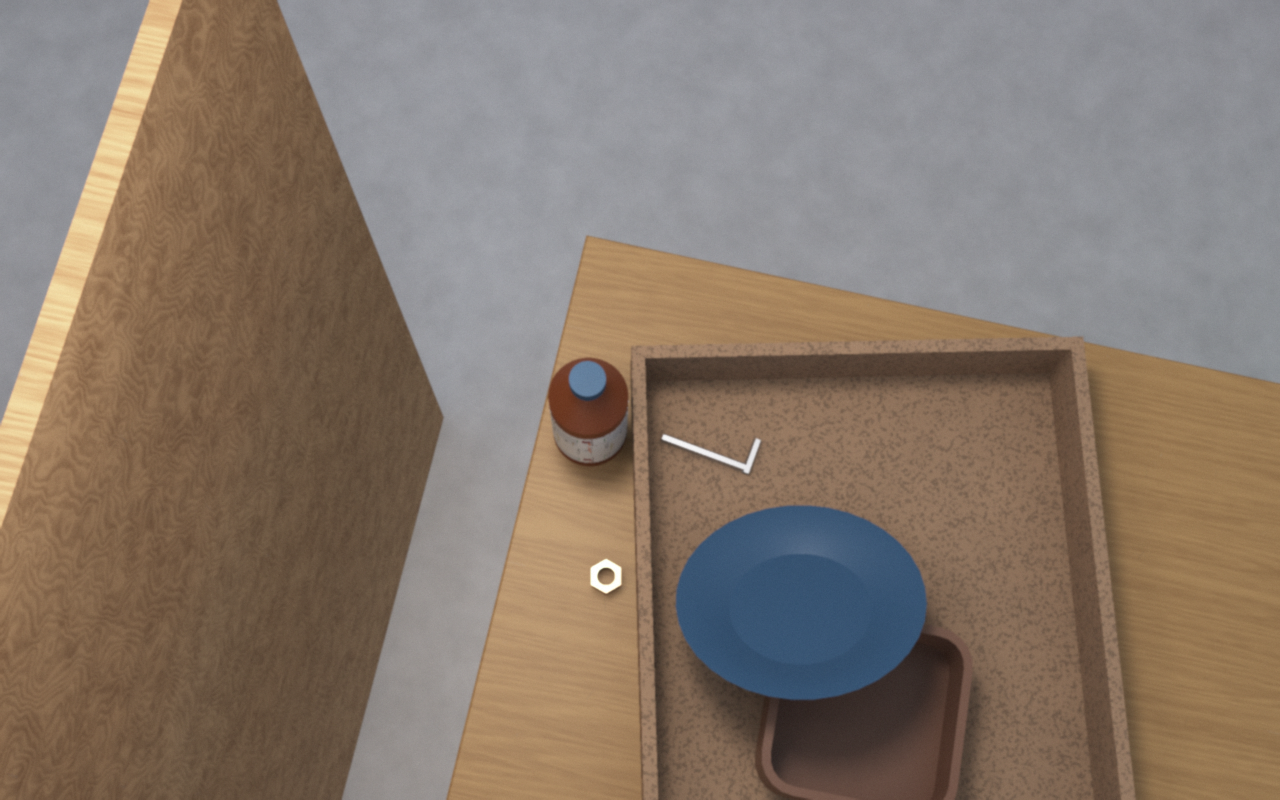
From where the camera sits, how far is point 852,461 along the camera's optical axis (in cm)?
138.4

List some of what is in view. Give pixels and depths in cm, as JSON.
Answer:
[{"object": "plate", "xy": [801, 602], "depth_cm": 128.4}, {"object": "nut", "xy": [609, 567], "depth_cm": 134.3}]

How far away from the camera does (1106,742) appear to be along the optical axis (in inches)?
49.99

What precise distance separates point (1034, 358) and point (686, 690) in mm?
429

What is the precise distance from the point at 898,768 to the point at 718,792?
15.6 centimetres

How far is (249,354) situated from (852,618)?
1.809 feet

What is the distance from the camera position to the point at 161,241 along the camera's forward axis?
1.028m

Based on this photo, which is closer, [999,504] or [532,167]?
[999,504]

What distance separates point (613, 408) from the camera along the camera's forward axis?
1264 millimetres

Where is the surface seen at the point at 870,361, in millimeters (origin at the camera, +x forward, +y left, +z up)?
(1360, -206, 34)

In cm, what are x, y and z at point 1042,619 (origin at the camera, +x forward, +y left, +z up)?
(134.8, -35.7, -19.5)

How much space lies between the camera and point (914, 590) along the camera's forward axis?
126.8cm

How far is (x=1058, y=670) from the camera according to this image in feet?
4.381

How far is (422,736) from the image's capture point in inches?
85.84

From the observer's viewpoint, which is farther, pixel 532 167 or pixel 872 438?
pixel 532 167

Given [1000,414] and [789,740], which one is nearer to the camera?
[789,740]

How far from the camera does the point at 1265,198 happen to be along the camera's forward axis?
2436 millimetres

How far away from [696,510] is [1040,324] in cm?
117.4
